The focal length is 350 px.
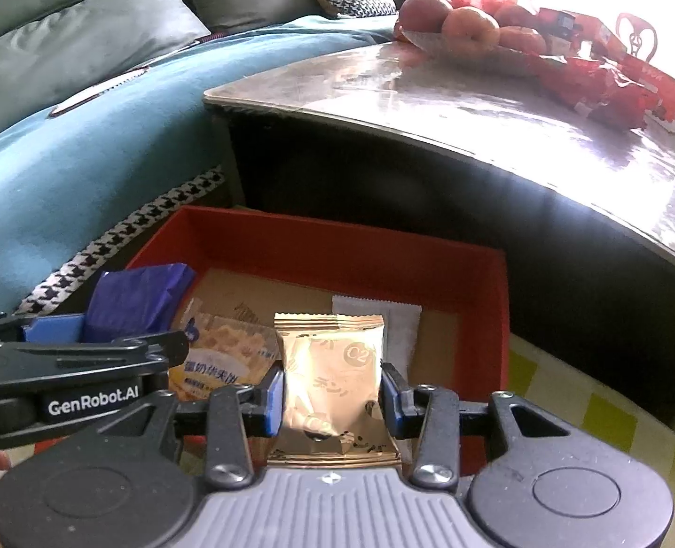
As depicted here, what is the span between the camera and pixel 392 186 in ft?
0.85

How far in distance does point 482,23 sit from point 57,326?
1.715ft

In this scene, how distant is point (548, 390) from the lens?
222mm

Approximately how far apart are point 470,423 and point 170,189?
0.34 meters

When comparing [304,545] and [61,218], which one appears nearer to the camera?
[304,545]

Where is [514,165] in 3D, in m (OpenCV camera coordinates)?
(0.106, -0.066, 0.184)

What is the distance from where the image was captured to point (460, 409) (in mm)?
86

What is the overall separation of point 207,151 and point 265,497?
1.207ft

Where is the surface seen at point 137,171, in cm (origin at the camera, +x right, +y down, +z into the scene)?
(-19.0, -10.0, 28.5)

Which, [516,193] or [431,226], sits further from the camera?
[431,226]

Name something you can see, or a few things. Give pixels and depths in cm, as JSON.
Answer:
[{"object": "shallow red cardboard box", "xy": [500, 301], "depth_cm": 20.5}, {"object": "yellow waffle-biscuit packet", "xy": [226, 357], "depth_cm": 22.8}, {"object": "shiny gold foil packet", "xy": [333, 366], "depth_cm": 12.8}]

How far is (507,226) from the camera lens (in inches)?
8.40

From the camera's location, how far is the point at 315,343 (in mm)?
135

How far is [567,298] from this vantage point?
0.694 feet

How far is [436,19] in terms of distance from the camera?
372 mm

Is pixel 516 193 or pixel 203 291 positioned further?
pixel 203 291

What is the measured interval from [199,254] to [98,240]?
0.339 ft

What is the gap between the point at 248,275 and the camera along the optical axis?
1.063 ft
